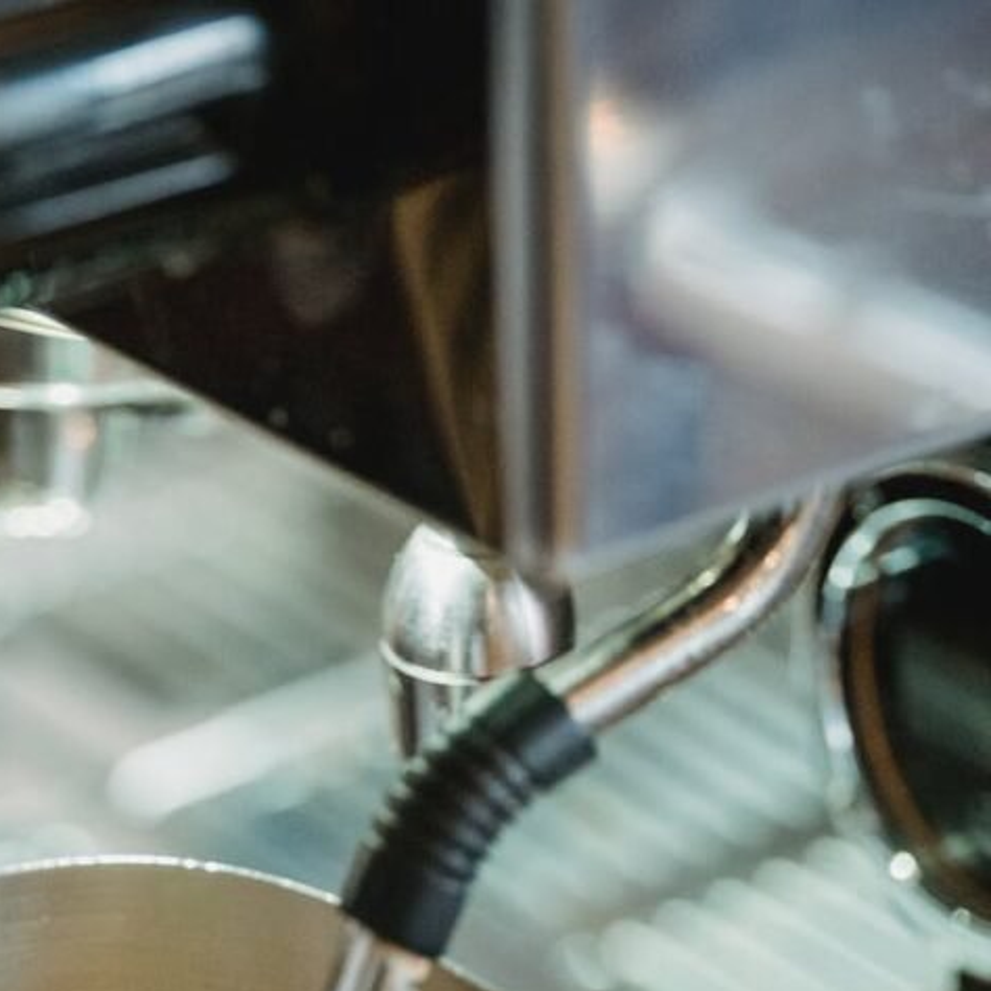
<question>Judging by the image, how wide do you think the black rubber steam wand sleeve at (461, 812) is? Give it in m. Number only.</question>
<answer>0.013</answer>
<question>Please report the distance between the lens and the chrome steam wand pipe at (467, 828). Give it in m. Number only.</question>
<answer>0.635</answer>
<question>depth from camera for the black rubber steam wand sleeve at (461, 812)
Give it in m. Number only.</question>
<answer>0.635</answer>
